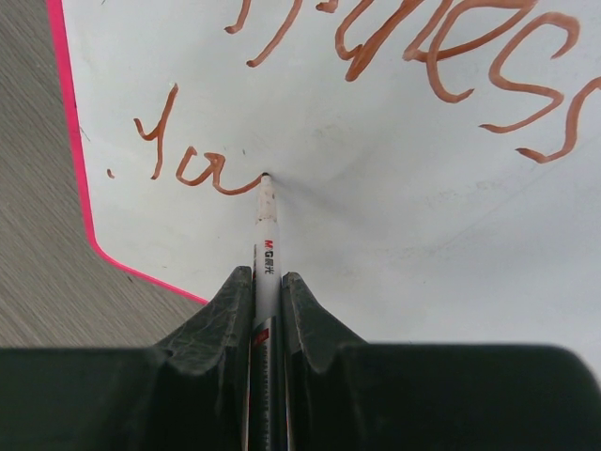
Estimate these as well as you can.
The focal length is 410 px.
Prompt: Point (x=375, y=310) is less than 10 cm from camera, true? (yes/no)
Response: no

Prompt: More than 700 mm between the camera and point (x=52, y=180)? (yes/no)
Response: no

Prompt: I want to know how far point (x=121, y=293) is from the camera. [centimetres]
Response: 30.4 cm

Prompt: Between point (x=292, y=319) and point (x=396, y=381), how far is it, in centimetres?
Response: 6.6 cm

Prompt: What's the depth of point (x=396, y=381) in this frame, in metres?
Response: 0.033 m

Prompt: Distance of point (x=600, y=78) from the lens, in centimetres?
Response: 12.2 cm

